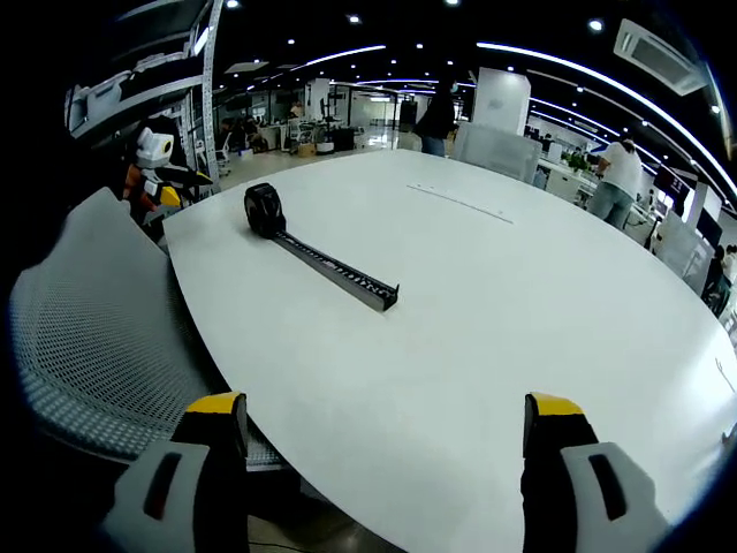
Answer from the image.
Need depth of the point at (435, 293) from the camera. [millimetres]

310 mm

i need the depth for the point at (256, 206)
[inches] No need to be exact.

14 in

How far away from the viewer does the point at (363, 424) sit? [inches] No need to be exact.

7 in

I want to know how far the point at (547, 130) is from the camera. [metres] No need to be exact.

4.17 m

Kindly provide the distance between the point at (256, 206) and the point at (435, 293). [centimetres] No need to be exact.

32 cm

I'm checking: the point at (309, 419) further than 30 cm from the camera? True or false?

false

